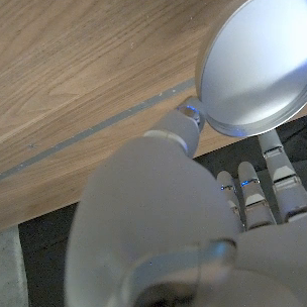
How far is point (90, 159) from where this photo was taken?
0.585 metres

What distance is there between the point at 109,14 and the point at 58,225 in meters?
0.847

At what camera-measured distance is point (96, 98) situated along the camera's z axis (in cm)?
40.4

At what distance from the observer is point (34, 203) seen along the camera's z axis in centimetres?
79.6

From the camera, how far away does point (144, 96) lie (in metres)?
0.407

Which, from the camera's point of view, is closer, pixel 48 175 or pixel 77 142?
pixel 77 142

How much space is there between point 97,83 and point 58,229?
745mm

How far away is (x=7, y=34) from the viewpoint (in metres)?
0.304

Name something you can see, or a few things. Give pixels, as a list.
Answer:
- jar lid [267, 60]

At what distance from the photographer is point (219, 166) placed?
669 millimetres

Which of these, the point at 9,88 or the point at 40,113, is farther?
the point at 40,113

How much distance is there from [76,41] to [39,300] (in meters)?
0.963

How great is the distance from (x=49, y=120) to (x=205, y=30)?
300mm

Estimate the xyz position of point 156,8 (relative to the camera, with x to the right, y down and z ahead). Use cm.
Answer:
(0.8, -15.5, 27.8)

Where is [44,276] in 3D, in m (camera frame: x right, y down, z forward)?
(-0.403, 0.439, 0.949)

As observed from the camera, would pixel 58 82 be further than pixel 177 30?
Yes

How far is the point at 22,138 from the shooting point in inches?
19.10

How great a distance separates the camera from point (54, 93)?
38.8cm
